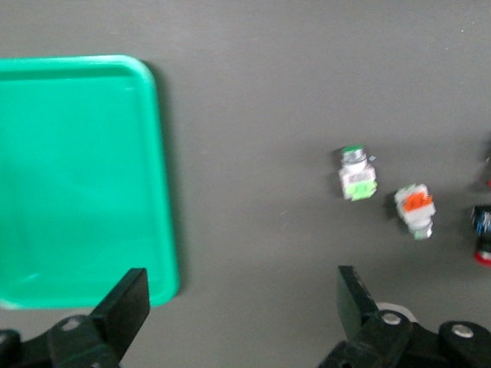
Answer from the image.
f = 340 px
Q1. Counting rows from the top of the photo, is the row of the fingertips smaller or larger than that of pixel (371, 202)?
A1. larger

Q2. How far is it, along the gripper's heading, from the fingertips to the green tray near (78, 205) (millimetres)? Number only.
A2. 290

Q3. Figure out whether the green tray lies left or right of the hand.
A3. left

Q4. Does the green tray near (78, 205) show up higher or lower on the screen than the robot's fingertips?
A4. higher

